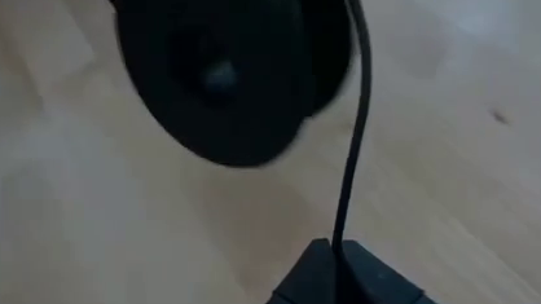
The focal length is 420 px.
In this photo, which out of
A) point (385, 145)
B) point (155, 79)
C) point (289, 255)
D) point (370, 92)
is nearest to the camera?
point (155, 79)

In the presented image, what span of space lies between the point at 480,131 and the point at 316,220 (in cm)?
8.6

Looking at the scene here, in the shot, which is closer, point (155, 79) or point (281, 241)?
point (155, 79)

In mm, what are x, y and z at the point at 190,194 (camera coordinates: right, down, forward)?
(-38, 21, 205)

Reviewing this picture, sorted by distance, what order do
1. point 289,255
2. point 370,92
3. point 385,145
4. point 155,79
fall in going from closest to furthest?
point 155,79
point 289,255
point 385,145
point 370,92

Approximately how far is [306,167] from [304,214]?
0.081 ft

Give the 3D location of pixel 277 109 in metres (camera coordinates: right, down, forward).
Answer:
(0.002, -0.012, 0.119)

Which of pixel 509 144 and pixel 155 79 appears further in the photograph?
pixel 509 144

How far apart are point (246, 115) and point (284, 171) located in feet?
0.261

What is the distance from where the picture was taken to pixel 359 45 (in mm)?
240

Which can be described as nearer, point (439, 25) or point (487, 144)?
point (487, 144)

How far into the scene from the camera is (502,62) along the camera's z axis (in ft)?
0.685

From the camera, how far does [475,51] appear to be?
21.8cm

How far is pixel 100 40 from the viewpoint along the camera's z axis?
302 mm

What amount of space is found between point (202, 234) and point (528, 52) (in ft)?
0.607

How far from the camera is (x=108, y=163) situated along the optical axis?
230 millimetres

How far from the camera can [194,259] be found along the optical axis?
18.4 cm

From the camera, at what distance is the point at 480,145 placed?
0.602ft

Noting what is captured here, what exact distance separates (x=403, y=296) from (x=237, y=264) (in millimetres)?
116

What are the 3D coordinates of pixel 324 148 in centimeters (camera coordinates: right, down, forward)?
(2.6, -0.2, 20.3)

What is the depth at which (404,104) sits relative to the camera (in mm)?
207

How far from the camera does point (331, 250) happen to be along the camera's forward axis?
3.74 inches

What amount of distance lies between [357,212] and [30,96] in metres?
0.226
